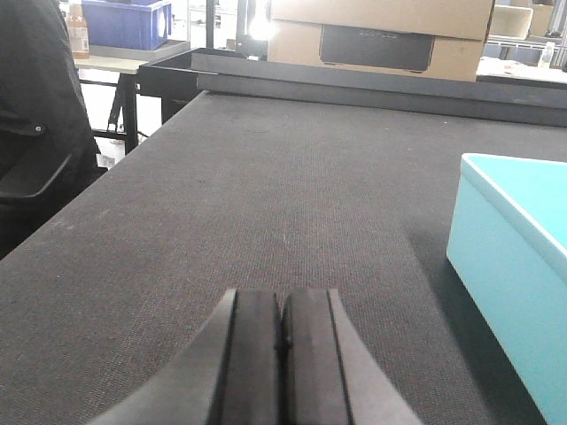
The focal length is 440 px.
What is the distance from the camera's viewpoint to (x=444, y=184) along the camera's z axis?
0.589 meters

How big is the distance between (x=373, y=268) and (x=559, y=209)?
0.587 ft

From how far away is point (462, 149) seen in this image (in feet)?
2.435

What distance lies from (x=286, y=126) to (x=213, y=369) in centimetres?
73.2

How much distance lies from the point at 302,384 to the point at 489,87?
3.342 ft

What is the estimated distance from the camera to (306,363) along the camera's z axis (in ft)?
0.265

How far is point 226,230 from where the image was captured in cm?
43.2

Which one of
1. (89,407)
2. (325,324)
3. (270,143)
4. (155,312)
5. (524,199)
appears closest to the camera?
(325,324)

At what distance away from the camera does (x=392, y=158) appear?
2.218 feet

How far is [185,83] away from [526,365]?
1.261 m

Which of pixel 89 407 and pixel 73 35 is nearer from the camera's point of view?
pixel 89 407

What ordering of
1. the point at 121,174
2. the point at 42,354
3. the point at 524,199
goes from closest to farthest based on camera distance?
the point at 42,354 < the point at 524,199 < the point at 121,174

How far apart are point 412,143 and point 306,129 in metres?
0.184

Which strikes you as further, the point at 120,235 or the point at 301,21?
the point at 301,21

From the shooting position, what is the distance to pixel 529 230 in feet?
0.887

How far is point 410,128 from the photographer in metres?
0.840

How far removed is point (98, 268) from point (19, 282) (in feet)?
0.184

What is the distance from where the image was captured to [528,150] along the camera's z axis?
75.8 cm

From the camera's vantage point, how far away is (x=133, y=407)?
2.68 inches

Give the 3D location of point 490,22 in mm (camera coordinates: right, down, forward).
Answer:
(474, -372, 959)

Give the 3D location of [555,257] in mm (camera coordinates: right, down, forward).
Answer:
(155, 35, 241)

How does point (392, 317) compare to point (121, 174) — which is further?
point (121, 174)

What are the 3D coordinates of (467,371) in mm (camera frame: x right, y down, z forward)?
(126, 115, 285)
